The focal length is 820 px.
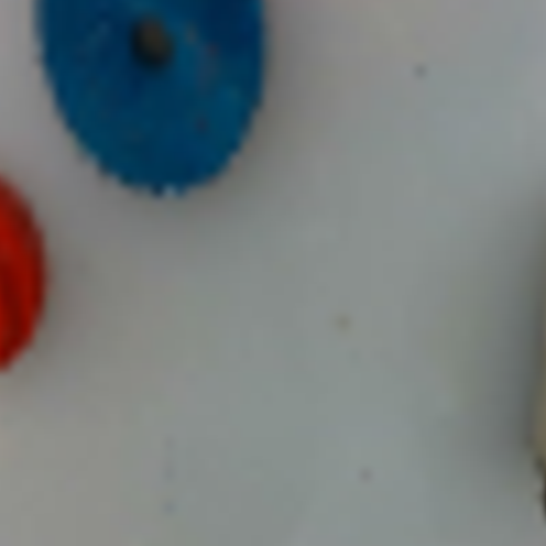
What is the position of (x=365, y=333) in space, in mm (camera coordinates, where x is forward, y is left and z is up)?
(316, -36, -23)

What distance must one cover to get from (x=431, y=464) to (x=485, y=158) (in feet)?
0.418

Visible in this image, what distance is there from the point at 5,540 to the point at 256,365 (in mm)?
161

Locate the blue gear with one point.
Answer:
[147, 27]

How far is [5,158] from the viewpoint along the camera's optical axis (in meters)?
0.321

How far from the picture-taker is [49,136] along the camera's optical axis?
1.031ft

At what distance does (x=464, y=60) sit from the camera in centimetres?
28.0

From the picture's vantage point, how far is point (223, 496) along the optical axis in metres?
0.346

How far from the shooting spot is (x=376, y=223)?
30.2cm

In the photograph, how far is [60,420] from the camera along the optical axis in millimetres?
347

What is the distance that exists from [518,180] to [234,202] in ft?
0.347

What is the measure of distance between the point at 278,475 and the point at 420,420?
6.5 cm

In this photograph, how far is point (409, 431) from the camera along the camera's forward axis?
0.325 m

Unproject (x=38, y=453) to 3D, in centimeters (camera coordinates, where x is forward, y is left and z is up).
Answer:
(35.4, 10.5, -8.0)

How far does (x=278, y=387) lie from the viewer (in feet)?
1.073
